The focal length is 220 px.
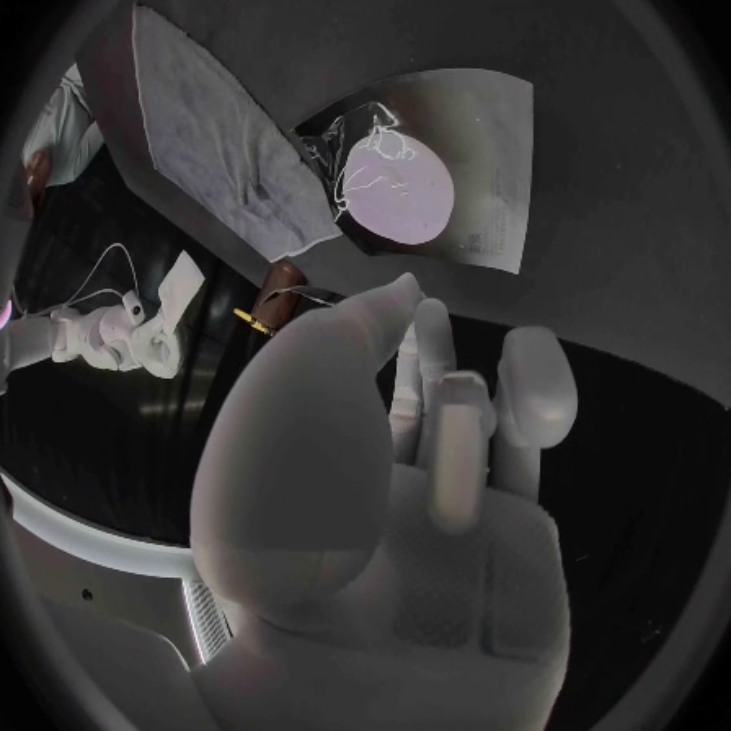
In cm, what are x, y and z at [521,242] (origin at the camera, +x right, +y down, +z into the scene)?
(11.5, -7.2, 12.8)

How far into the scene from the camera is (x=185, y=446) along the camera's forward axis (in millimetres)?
1085

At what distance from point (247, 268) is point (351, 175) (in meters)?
0.614

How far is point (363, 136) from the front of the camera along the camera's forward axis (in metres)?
0.117

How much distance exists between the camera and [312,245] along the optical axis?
29.1 centimetres

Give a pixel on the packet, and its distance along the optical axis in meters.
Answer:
[407, 188], 0.139 meters

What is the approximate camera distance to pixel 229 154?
0.568 ft

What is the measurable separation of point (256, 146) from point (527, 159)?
0.221 m

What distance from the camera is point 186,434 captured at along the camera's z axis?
1090mm

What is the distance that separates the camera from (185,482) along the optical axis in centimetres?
108.8

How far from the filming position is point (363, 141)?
0.120 meters

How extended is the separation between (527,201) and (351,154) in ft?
0.407

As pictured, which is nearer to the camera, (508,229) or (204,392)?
(508,229)

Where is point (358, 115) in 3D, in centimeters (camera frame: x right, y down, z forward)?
(-0.5, -12.8, 10.5)

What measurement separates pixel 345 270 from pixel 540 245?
0.871 feet

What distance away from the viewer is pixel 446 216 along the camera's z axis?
0.143 metres

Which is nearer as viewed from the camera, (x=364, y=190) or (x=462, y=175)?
(x=462, y=175)
